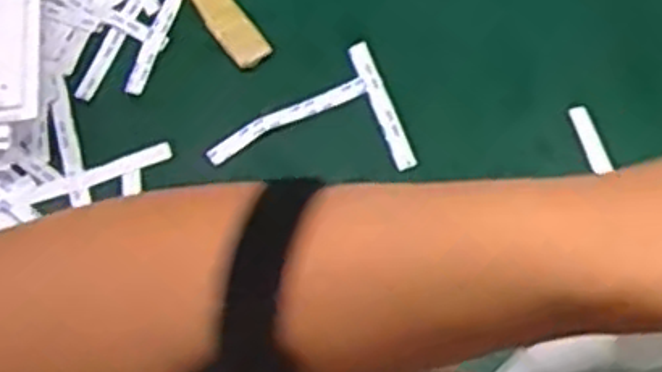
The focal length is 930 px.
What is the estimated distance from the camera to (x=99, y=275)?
27.3cm

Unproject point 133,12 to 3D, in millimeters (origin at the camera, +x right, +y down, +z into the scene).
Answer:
(-127, -112, 588)

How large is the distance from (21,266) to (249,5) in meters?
0.334

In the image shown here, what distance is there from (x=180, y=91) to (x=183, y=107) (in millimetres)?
12

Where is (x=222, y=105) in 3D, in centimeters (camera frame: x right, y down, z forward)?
(-6.7, -4.9, 56.4)

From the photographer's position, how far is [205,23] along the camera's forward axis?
0.583m

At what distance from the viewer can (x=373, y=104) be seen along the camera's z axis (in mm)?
565

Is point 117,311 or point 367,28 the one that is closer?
point 117,311

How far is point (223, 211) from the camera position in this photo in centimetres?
28.3

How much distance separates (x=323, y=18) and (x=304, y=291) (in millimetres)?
347

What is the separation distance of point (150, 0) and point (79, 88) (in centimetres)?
7.7

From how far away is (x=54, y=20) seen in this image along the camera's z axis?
0.578 metres

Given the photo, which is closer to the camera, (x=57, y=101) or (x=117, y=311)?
(x=117, y=311)

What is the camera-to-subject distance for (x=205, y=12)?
0.587 meters

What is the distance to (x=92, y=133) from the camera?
55.9cm

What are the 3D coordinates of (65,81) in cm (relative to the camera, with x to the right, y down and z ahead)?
(-16.6, -6.5, 56.9)

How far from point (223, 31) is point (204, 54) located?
19 mm

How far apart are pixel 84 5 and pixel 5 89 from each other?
0.103 metres

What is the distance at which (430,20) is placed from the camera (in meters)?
0.597

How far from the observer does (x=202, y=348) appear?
275 mm

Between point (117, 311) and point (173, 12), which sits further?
point (173, 12)
